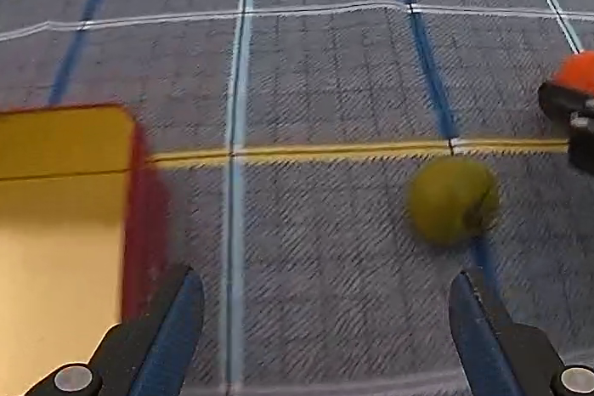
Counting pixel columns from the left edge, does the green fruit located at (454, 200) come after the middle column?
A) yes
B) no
A) yes
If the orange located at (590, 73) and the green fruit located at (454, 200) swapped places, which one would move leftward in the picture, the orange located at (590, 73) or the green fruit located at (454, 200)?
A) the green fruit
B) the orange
B) the orange
